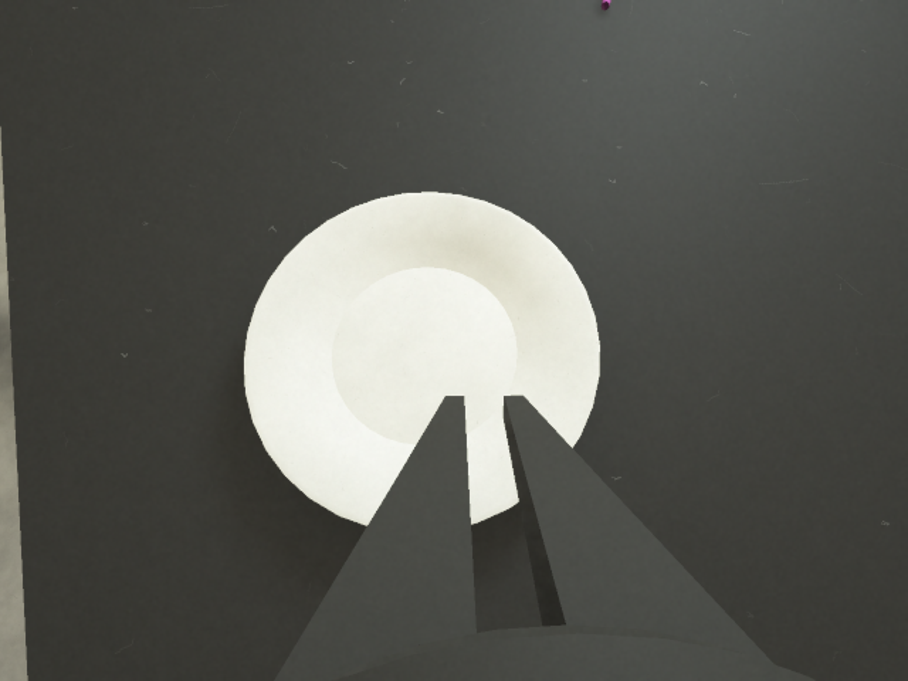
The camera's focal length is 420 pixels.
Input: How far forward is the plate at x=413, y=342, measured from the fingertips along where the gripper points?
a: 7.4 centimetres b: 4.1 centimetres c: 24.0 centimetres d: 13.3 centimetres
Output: a: 7.4 centimetres
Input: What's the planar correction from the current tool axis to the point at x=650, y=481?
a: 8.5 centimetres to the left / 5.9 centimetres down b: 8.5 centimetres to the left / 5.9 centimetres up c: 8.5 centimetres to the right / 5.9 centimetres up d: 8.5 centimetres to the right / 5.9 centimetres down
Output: d: 8.5 centimetres to the right / 5.9 centimetres down
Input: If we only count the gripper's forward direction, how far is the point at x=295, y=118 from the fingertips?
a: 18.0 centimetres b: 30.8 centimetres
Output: a: 18.0 centimetres
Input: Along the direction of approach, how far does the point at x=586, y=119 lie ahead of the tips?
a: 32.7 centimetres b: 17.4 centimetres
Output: b: 17.4 centimetres
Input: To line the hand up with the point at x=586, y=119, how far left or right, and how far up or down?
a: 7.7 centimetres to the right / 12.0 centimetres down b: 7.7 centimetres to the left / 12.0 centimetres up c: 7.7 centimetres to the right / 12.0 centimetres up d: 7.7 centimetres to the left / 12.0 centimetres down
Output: c: 7.7 centimetres to the right / 12.0 centimetres up
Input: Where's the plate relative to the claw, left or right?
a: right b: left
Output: b: left
